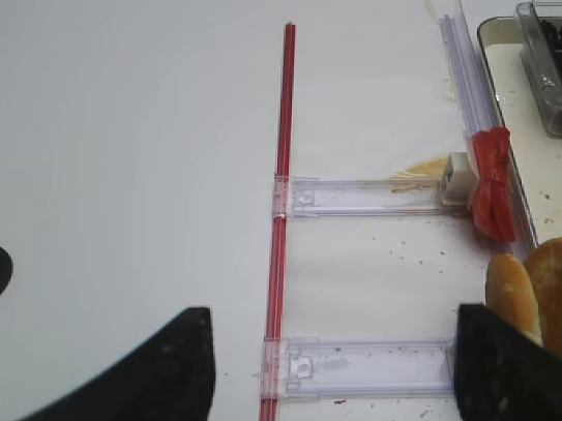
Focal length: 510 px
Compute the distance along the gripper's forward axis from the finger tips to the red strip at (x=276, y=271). 0.230 m.
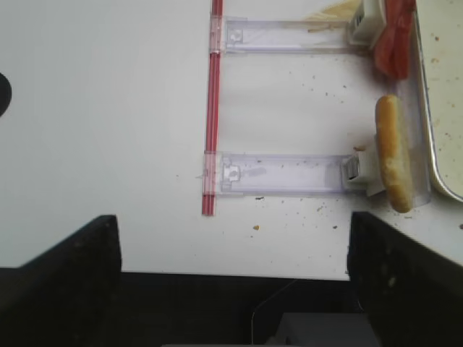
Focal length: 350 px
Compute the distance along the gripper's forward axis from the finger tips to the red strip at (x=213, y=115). 0.218 m.
